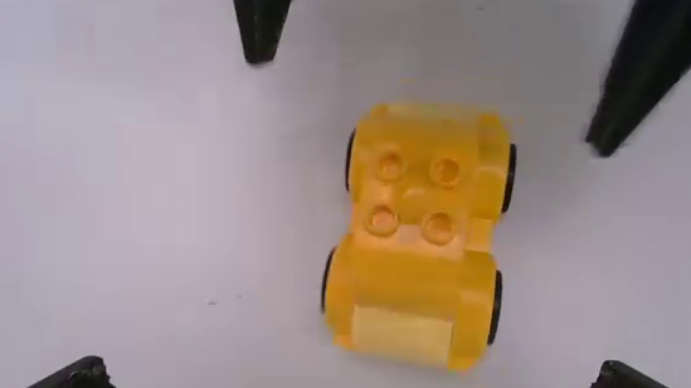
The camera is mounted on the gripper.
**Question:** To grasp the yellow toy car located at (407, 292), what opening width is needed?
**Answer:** ~4.8 cm

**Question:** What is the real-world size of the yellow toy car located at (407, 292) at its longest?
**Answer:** ~8.5 cm

